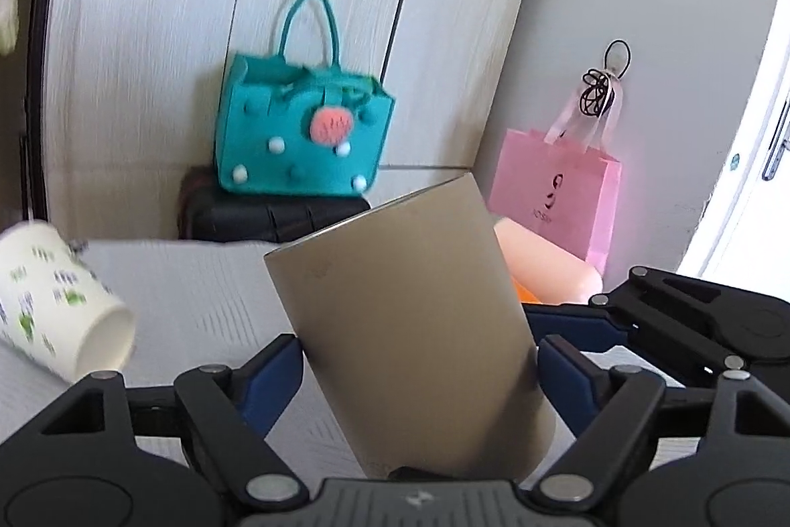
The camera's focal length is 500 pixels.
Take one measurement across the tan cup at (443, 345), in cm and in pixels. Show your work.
Real size ≈ 6.2 cm
Edge pixels: (324, 394), (523, 313)
Apparent size = √((523 - 324)² + (394 - 313)²) = 215 px
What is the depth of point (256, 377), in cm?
11.3
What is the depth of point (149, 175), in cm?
86.4
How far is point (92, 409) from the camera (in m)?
0.08
